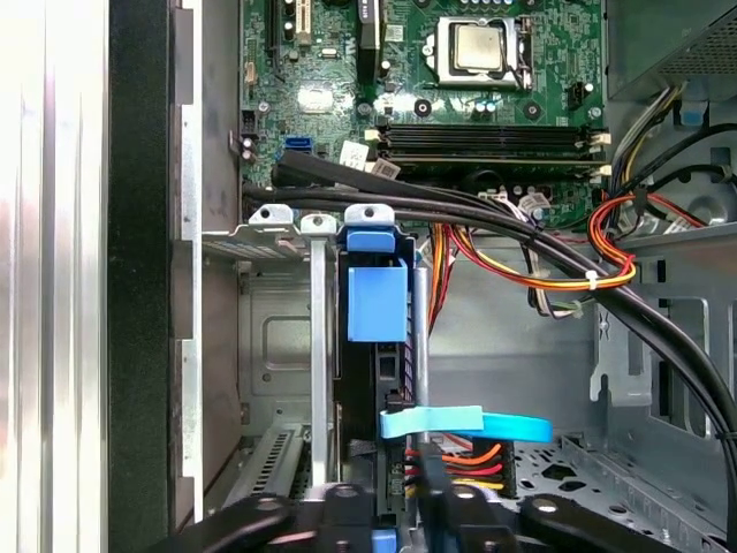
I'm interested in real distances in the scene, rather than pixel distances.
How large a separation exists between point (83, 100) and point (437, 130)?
0.796 ft

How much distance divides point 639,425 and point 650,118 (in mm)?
199

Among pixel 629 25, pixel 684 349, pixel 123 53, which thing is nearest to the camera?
pixel 123 53

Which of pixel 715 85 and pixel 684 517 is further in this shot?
pixel 715 85

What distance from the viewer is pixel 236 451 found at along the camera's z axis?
0.281 metres

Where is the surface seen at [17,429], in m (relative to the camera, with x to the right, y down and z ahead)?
(-0.238, 0.100, 0.305)

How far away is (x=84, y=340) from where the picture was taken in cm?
30.8

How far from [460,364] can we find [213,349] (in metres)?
0.165

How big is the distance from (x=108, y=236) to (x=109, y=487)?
77 mm

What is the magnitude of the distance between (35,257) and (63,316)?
1.76 inches

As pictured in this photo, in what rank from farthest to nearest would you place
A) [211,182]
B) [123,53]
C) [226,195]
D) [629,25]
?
[629,25] > [226,195] > [211,182] > [123,53]

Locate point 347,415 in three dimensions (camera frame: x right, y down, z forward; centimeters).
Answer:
(-0.8, 4.7, 16.3)

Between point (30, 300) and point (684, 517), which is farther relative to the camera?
point (30, 300)

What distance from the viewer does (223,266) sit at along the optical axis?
0.897 feet

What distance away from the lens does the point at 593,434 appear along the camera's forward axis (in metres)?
0.319

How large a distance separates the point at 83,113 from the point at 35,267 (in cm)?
11.1

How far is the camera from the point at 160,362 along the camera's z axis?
13.9 cm

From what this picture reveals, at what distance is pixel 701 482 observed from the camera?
228 mm

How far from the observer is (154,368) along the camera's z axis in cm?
13.9

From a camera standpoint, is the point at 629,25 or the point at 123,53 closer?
the point at 123,53

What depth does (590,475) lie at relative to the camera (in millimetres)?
265

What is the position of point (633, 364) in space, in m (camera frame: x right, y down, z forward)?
(0.155, 0.048, 0.264)

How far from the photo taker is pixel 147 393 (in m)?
0.139
